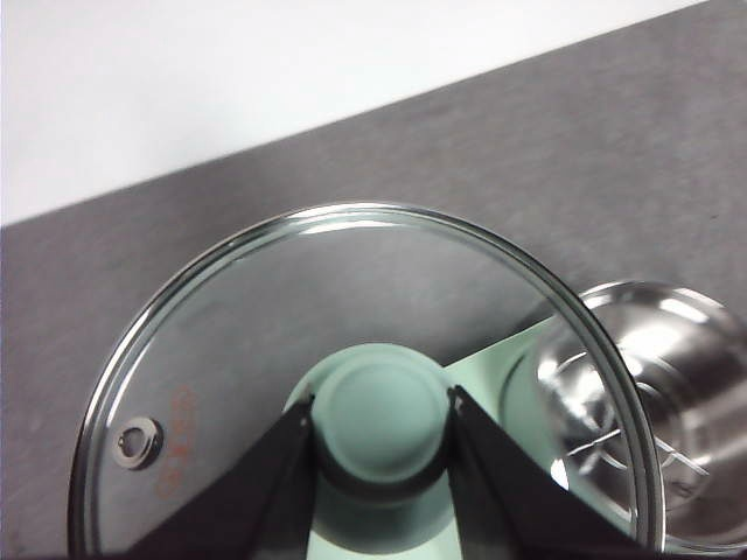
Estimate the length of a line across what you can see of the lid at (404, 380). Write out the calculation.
Real span ≈ 14.8 cm
Opposite edges: (99, 380), (632, 380)
Apparent span = 632 - 99 = 533 px
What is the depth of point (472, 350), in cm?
44.4
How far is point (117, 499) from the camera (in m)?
0.14
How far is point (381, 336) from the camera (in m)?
0.46
